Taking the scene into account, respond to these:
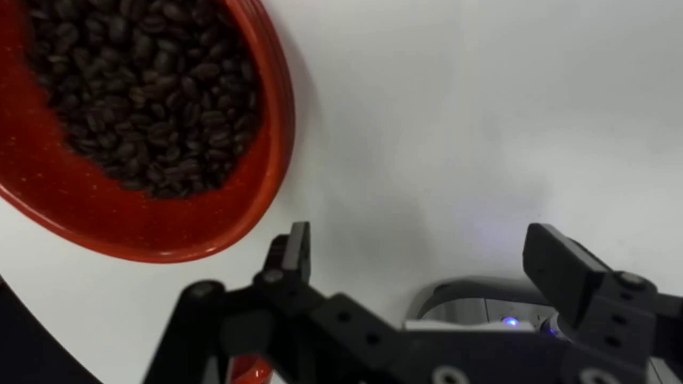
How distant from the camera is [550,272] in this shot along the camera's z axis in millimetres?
142

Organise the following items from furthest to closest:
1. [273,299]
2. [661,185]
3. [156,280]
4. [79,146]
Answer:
[156,280] > [79,146] > [661,185] > [273,299]

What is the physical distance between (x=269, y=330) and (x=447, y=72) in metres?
0.140

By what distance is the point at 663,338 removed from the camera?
0.113 meters

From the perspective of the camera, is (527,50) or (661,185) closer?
(527,50)

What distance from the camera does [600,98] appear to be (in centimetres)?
18.0

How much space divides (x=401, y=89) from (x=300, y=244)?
0.325 feet

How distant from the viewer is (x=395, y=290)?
0.874 ft

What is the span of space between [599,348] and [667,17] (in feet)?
0.501

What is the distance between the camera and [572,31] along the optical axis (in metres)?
0.168

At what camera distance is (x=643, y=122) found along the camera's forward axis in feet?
0.597

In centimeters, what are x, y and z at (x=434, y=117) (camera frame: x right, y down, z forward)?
(4.6, -3.9, 19.8)

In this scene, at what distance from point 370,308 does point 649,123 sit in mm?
194

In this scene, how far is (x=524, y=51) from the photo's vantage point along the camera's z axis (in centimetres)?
17.5

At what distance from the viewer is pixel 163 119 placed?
196 mm

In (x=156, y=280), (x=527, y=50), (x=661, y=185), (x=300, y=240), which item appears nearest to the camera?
(x=300, y=240)

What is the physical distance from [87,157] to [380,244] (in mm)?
177

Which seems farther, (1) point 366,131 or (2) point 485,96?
(1) point 366,131

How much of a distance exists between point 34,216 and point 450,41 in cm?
22.4

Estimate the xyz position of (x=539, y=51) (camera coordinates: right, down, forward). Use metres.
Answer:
(0.087, -0.063, 0.174)

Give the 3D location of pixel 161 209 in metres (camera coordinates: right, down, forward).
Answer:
(-0.100, 0.009, 0.218)

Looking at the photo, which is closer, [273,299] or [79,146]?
[273,299]

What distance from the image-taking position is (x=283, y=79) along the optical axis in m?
0.178
